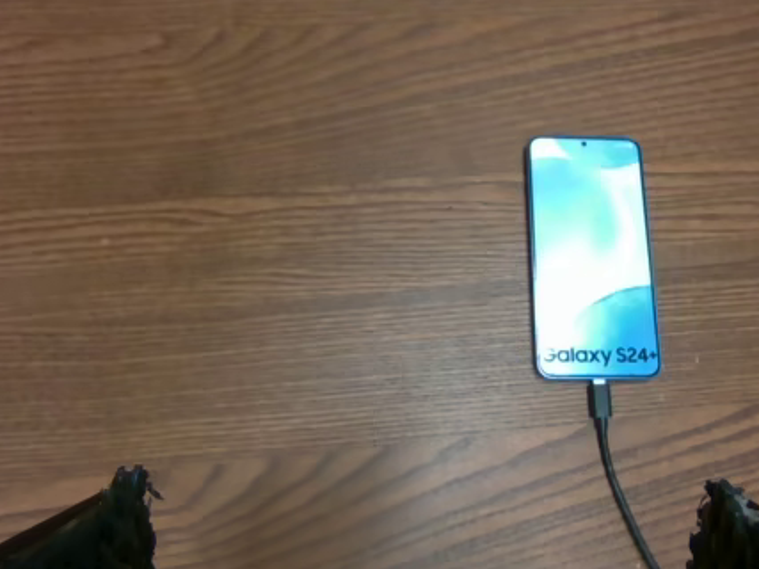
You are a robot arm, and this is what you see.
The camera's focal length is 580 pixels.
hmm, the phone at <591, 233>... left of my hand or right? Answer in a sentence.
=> The lateral correction needed for the phone at <591, 233> is to the right.
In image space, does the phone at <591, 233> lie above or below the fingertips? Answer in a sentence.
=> In the picture, the phone at <591, 233> is above the fingertips.
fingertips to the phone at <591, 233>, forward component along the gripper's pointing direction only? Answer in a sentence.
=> The along-axis distance from the fingertips to the phone at <591, 233> works out to 0.277 meters.
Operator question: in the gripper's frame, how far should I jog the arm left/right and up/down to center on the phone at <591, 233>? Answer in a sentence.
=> The alignment correction needed for the phone at <591, 233> in the end effector's frame is 0.100 meters right and 0.042 meters down.
